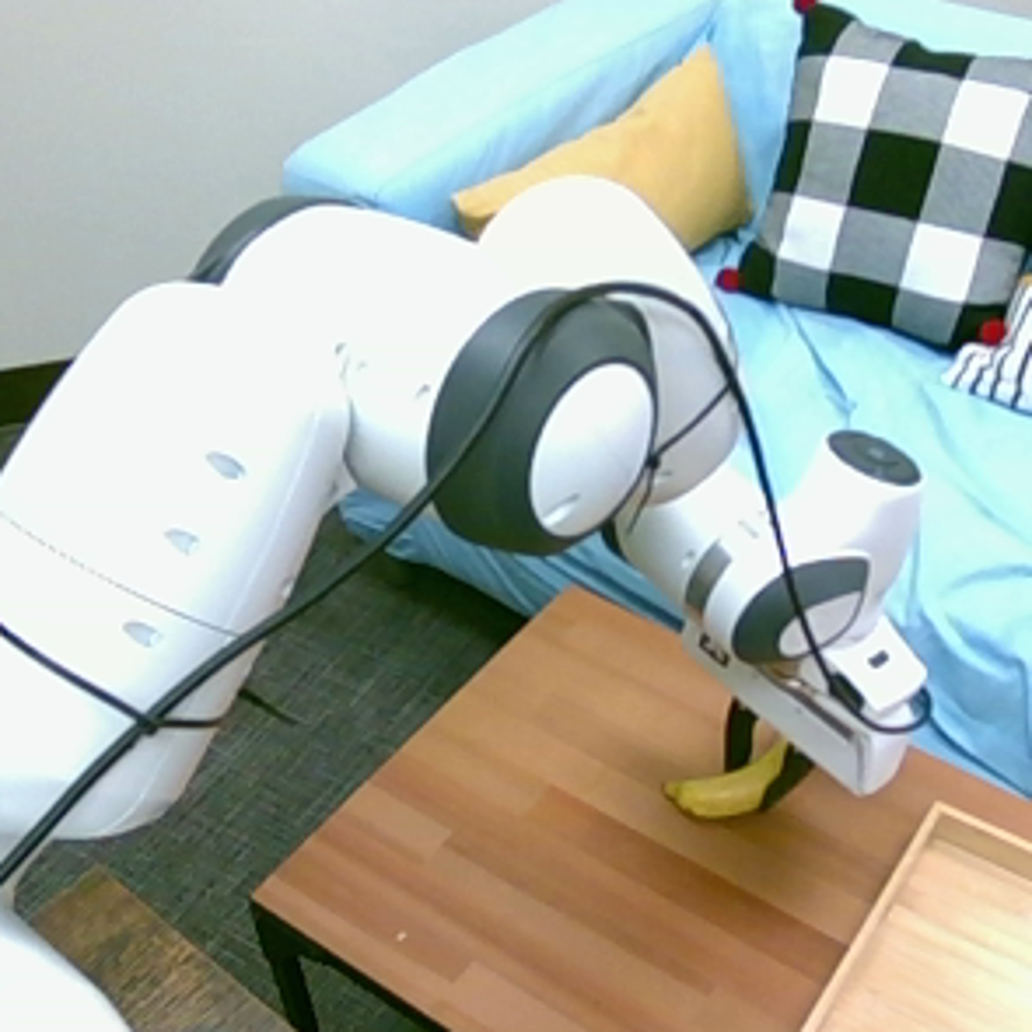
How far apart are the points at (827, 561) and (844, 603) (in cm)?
3.2
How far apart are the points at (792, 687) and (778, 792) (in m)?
0.111
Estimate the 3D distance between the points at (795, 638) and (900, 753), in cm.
19.0
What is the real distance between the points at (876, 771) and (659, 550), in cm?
24.6
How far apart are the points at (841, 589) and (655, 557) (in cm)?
12.4
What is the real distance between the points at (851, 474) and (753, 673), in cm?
22.4
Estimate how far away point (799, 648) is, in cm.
91.6
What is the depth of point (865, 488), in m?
0.906
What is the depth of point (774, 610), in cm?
88.7
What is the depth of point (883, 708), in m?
0.992
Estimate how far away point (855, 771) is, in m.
1.047
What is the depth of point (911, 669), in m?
1.013
